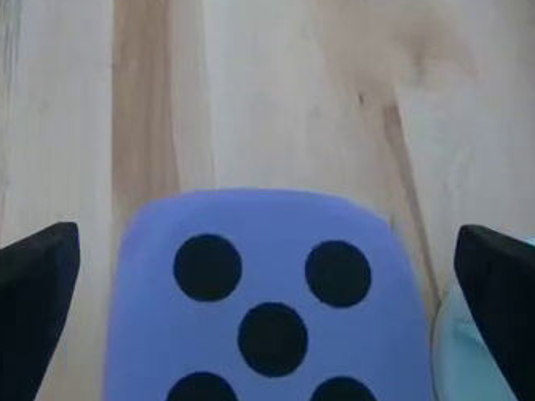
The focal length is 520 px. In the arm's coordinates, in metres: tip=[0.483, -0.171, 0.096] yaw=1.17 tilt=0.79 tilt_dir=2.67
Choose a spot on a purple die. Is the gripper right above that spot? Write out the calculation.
Purple die: pixel (269, 347)
Going straight down, the gripper lands at: (257, 267)
Offset right in the picture ≈ 0.002 m
Offset up in the picture ≈ -0.019 m
Picture right, in the arm's axes = (cos(yaw), sin(yaw)) = (cos(1.17), sin(1.17)) = (0.390, 0.921)
Picture up, in the arm's axes = (-sin(yaw), cos(yaw)) = (-0.921, 0.390)
Move = offset right * picture right + offset up * picture up = 0.002 * (0.390, 0.921) + (-0.019) * (-0.921, 0.390) = (0.018, -0.006) m
Goal = tip + move = (0.483, -0.171) + (0.018, -0.006) = (0.501, -0.177) m
Distance to move = sqrt(0.018^2 + (-0.006)^2) = 0.019 m
Lined up (within 0.02 m)? 0.019 < 0.02, so yes
